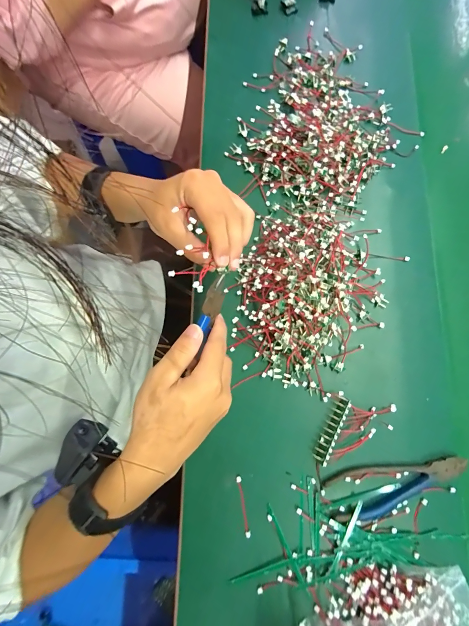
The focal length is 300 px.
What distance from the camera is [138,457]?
23.3 cm

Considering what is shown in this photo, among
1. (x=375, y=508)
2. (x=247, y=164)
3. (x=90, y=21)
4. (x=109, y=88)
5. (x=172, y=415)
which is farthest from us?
(x=109, y=88)

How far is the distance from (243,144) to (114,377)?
0.39 metres

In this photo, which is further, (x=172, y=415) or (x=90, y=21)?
(x=90, y=21)

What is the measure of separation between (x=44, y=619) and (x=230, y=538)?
2.185 ft

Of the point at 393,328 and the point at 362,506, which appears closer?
the point at 362,506

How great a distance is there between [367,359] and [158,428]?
0.815 ft

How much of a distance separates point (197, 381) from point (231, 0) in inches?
23.21

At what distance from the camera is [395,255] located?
369mm

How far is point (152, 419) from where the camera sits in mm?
234

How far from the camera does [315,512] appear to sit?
0.31 metres

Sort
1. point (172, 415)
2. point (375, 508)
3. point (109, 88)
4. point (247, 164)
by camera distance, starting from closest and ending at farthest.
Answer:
point (172, 415) → point (375, 508) → point (247, 164) → point (109, 88)

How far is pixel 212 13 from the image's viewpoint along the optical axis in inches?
18.74

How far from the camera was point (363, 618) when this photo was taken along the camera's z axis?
28.0 centimetres

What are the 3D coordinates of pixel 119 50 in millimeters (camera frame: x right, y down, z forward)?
(-193, -440, 498)

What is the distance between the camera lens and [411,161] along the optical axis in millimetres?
398

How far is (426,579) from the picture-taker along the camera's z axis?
0.936 ft

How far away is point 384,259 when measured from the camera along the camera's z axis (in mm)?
369

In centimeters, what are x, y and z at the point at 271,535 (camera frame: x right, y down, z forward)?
(3.8, 23.0, 30.8)

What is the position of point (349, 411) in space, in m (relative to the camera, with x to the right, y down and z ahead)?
(0.126, 0.108, 0.326)

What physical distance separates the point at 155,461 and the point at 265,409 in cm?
14.3

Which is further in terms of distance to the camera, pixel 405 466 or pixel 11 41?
pixel 11 41

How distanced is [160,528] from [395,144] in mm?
830
